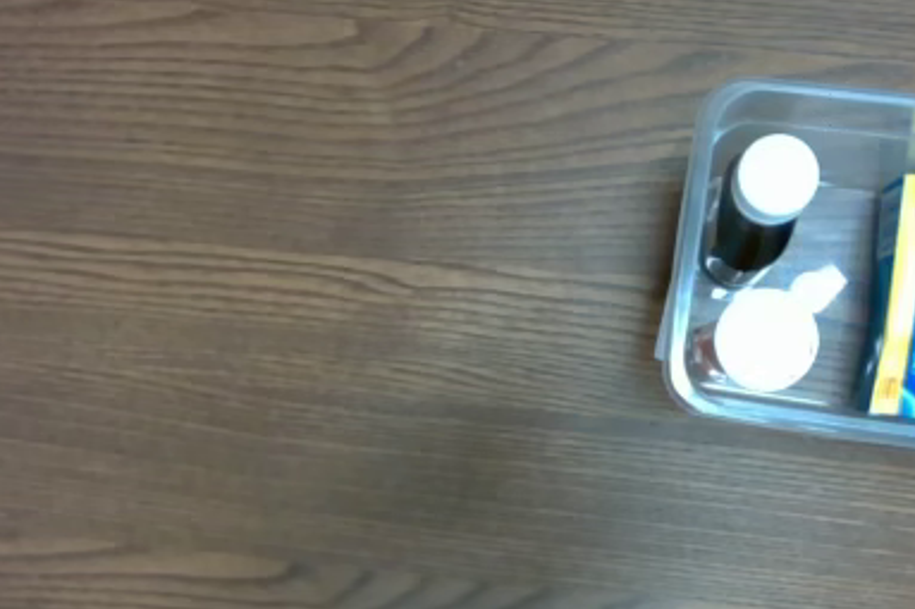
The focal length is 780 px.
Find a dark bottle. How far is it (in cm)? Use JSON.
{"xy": [772, 173], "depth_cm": 28.3}
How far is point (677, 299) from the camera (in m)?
0.305
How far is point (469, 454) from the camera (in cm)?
40.5
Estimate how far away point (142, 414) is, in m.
0.408
